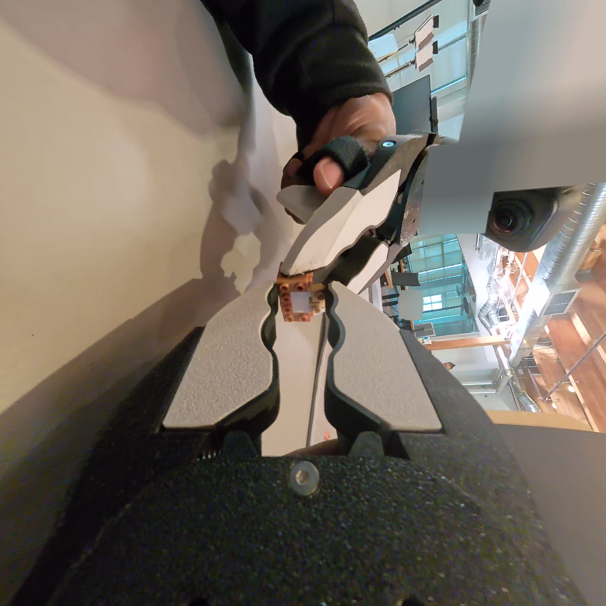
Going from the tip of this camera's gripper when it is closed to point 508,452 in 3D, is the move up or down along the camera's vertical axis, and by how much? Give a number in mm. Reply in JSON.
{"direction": "down", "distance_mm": 44}

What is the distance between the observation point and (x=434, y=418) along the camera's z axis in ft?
0.21

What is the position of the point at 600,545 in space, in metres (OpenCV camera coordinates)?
(0.459, 0.374, 0.393)

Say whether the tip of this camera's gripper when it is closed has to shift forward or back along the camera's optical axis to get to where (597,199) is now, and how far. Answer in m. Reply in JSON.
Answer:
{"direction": "forward", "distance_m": 2.310}

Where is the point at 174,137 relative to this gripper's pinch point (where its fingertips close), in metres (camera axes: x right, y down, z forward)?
(-0.076, -0.088, 0.006)

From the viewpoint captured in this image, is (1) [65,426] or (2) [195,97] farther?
(2) [195,97]

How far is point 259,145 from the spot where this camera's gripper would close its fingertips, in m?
0.18

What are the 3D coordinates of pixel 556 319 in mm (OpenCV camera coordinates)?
(4642, 303, 4648)

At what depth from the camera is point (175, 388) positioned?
7.1 cm

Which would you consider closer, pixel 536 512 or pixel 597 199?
pixel 536 512

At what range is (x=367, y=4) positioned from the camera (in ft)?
14.07

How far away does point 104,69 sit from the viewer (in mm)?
119

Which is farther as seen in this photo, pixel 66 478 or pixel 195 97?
pixel 195 97

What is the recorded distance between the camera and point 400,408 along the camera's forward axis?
67 millimetres

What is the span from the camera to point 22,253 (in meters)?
0.08

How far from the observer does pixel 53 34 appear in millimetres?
102

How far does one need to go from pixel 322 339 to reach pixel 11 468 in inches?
10.02

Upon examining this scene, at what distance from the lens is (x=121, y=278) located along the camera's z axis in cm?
10.9

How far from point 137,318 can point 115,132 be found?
87mm

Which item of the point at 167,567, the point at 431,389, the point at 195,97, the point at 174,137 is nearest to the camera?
the point at 167,567

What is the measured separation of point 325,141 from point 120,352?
20.0 cm

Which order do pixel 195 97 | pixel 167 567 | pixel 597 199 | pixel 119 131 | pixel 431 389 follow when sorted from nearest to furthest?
pixel 167 567 < pixel 431 389 < pixel 119 131 < pixel 195 97 < pixel 597 199

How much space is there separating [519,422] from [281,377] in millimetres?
574

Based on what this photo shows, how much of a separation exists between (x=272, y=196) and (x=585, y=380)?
248.37 inches

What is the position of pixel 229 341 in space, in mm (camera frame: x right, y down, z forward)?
(-25, 13, 87)

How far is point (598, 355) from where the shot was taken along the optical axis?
3.84 metres

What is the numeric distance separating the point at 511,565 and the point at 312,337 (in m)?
0.24
